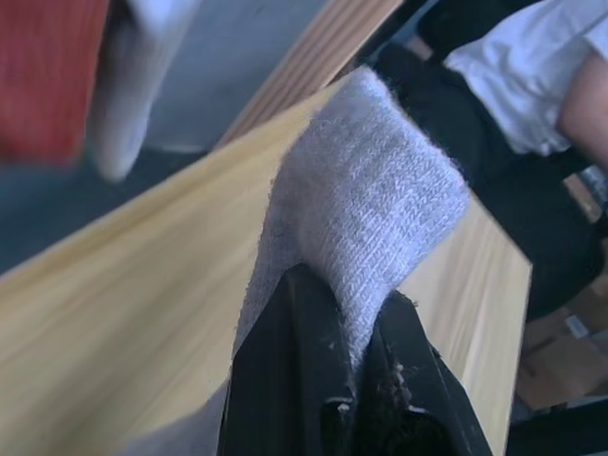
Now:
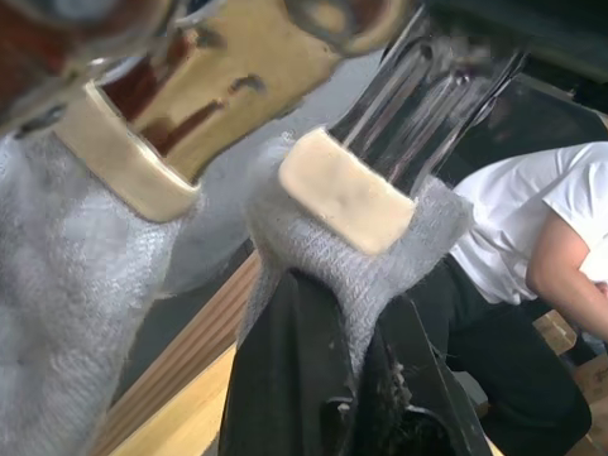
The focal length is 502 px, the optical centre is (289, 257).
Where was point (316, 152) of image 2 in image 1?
out of view
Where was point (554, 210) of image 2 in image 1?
[594, 48]
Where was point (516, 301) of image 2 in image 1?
[544, 151]
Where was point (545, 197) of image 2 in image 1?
[587, 34]
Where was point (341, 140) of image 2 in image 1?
out of view
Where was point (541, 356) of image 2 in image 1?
[564, 203]
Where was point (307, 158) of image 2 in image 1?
out of view
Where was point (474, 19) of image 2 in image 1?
out of view
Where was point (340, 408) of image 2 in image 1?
on the gripper
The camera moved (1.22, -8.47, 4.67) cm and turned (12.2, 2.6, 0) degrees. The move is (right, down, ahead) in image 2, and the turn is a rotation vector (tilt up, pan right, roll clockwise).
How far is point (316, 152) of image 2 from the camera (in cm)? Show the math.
In image 1: out of view, so can't triangulate
Depth ~ 7.1 cm
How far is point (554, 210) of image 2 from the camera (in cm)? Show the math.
In image 1: (594, 48)
Lens distortion: small
Corrected for the turn = (594, 48) rotated by (-12.2, -2.6, 0) degrees = (546, 168)
Shift in y = 168 - 210 = -42 px
Pixels from centre = 168 - 257 = -89 px
Depth = (focal length * move down - pixels from centre * move ahead) / shift = (502 * (-8.47) - (-89) * 4.67) / (-42) = (-4251.94 - (-415.63)) / (-42) = -3836.31 / (-42) = 91.3 cm
